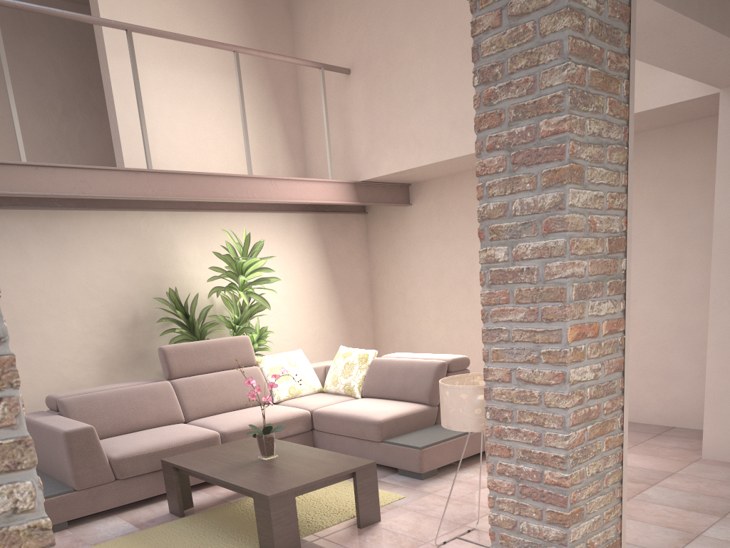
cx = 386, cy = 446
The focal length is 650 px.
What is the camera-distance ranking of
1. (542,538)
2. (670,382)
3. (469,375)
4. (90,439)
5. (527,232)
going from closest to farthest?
(527,232) → (542,538) → (469,375) → (90,439) → (670,382)

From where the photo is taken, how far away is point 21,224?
4.94 metres

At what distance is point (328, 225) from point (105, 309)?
2.57 meters

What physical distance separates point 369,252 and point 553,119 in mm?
5272

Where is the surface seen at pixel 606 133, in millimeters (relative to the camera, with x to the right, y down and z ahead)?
(783, -1117, 2307)

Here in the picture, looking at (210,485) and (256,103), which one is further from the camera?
(256,103)

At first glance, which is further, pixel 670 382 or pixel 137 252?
pixel 137 252

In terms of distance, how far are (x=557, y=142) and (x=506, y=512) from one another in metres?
1.41

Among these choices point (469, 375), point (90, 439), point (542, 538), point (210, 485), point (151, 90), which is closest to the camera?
point (542, 538)

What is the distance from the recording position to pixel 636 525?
3308 millimetres

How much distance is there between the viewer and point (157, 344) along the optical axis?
5783 millimetres

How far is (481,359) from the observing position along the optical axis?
646cm

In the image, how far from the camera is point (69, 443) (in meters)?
3.82

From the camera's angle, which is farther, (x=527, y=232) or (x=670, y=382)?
(x=670, y=382)

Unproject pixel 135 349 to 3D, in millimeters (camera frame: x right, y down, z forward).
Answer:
(-2202, -852, 5651)

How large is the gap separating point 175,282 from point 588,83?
446cm

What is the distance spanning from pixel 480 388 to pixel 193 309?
3642 mm

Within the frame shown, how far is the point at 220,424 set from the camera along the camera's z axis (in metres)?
4.64

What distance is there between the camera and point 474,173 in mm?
6022

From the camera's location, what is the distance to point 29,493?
1169mm

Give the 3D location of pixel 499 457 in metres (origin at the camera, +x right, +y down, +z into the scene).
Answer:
(0.47, 0.04, 2.68)

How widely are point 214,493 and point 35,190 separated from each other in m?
2.37

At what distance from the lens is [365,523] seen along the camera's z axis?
356 centimetres
